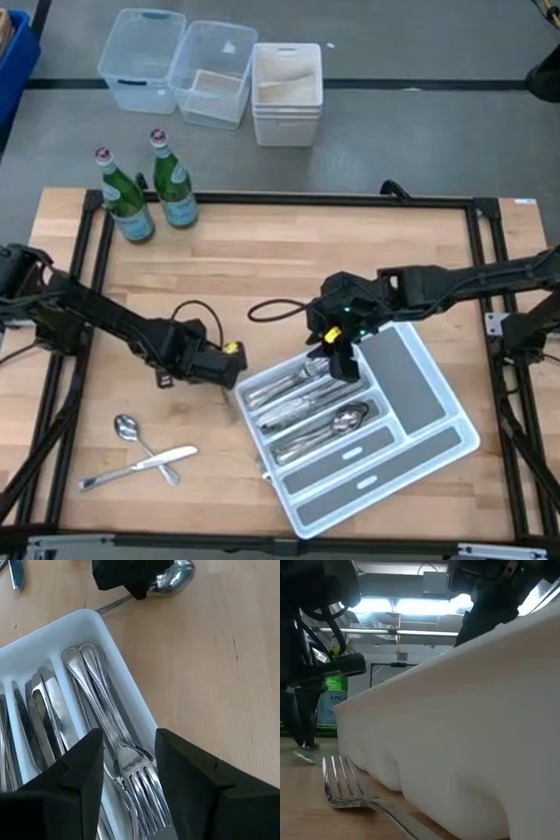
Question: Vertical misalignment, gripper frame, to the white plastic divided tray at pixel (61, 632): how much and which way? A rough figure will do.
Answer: 31 mm up

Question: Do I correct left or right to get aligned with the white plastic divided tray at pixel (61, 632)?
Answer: left

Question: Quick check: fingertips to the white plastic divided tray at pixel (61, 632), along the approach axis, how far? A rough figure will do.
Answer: about 168 mm

